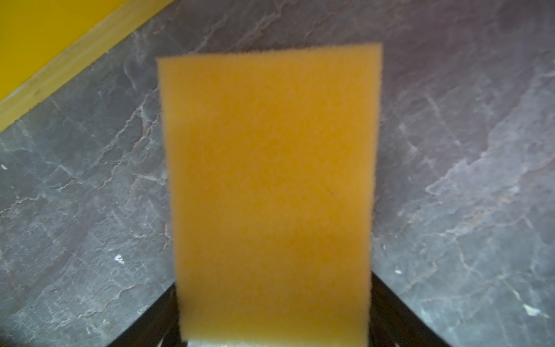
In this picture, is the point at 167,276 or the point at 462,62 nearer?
the point at 462,62

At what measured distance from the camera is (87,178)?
0.10 metres

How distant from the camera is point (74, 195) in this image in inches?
4.16

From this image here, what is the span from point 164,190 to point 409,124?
12.0 centimetres

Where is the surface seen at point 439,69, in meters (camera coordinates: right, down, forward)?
(0.070, -0.039, 0.082)

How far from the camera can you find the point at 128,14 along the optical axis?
0.08m

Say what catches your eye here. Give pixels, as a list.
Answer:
- loose yellow sponge [270,186]

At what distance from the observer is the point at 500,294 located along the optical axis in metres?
0.09

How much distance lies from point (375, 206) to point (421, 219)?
2.1 centimetres

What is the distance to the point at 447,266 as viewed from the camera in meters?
0.09

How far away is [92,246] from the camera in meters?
0.11

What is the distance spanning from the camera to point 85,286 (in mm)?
112

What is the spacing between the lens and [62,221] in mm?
108

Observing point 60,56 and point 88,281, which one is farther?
point 88,281

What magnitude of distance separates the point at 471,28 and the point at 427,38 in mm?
17

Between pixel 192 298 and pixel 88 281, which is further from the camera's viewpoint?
pixel 88 281

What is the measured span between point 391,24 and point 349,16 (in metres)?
0.02

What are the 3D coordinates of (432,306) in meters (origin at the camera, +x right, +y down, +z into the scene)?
(0.077, 0.062, 0.095)
